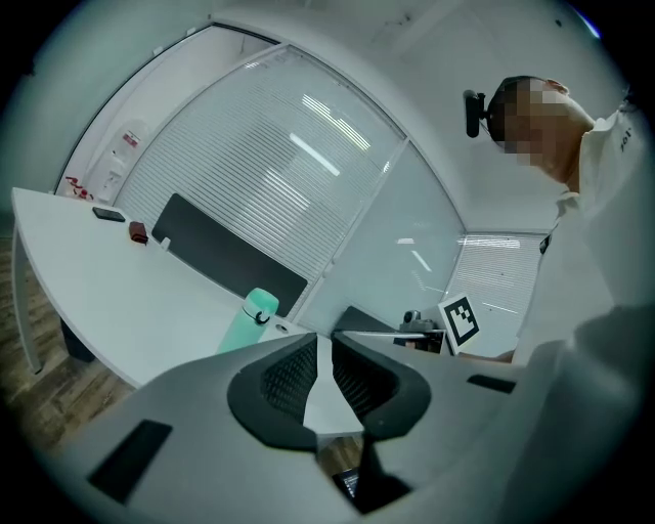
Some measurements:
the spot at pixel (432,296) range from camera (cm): 133
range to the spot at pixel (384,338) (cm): 16
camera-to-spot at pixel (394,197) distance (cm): 103
